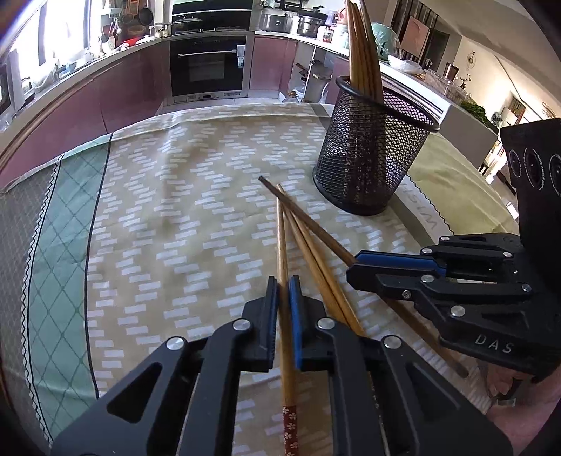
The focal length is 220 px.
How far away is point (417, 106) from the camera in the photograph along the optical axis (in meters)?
0.140

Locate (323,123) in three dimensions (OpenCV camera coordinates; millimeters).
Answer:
(55, -137, 261)

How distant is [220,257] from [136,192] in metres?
0.100

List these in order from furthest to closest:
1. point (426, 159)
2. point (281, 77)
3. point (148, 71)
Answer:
point (281, 77), point (148, 71), point (426, 159)

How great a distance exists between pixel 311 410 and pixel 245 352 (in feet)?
0.210

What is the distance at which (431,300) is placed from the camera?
7.8 cm

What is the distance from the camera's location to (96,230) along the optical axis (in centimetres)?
12.5

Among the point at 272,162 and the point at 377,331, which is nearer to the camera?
the point at 377,331

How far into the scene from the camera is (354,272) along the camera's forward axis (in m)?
0.119

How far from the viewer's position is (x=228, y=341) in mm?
68

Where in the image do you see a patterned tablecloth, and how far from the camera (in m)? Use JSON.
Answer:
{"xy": [168, 218], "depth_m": 0.145}

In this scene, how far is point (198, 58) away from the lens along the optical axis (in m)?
1.471

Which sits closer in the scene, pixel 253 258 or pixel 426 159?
pixel 253 258

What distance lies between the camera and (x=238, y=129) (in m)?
0.222

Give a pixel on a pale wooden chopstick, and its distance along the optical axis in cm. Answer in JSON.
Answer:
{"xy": [281, 239], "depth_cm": 14.6}

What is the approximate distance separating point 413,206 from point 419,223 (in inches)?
0.94

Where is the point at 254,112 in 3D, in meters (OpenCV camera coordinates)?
(-0.034, -0.140, 0.236)

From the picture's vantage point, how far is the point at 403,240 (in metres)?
0.167

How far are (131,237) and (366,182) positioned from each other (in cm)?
18.0
